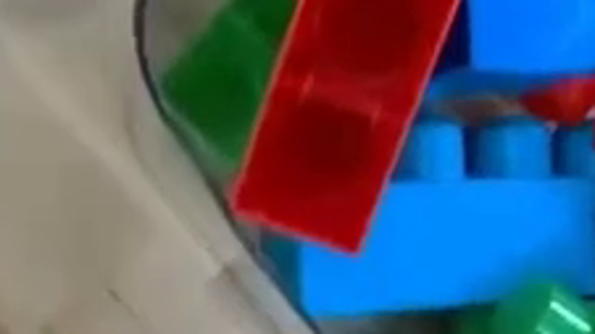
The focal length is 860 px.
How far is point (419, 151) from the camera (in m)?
0.259
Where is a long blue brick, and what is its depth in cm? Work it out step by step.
Pixel: (485, 222)
Edge pixels: (450, 125), (462, 306)
Size in pixels = √((462 − 450)² + (306 − 125)²) = 181 px
Actual size ≈ 5.5 cm
Distance = focal length × actual size / size in pixels = 860 × 5.5 / 181 = 26.1 cm
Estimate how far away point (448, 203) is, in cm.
25.7
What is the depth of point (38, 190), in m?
0.252
